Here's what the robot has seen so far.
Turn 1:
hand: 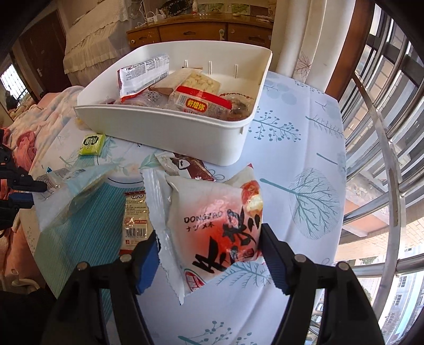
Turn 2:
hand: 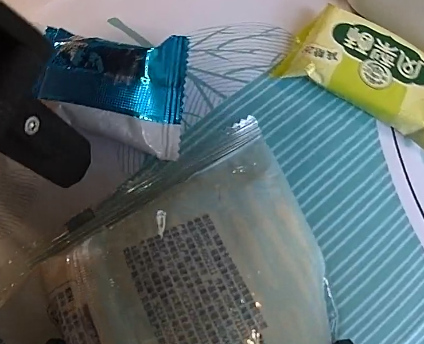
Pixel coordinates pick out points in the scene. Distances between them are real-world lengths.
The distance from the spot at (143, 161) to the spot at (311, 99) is 7.4 centimeters.
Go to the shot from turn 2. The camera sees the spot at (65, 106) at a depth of 12.9 centimeters.
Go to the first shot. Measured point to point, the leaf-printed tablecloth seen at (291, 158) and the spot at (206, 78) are 19.7 centimeters apart.
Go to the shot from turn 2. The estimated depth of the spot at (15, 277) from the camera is 12.9 centimeters.
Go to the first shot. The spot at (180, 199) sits 9.6 centimeters from the camera.
